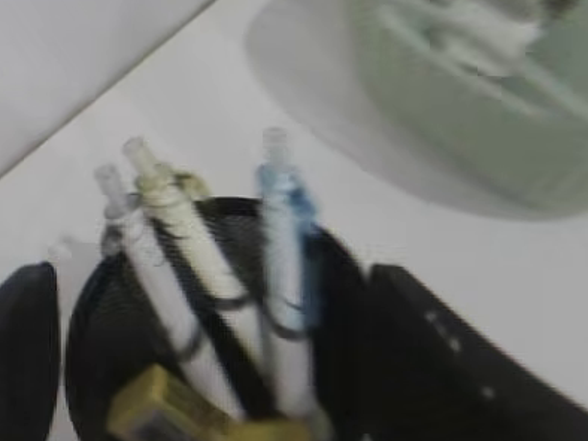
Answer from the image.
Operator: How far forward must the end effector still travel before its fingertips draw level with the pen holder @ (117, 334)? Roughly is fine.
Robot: 6 centimeters forward.
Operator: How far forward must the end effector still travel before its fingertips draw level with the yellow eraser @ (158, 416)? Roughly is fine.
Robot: 4 centimeters forward.
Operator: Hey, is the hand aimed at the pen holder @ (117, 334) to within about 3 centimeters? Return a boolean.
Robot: false
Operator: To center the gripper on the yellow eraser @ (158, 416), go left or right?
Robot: Looks like left.
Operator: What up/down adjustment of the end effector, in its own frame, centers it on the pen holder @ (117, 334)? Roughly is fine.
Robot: Move the gripper 5 centimeters down.
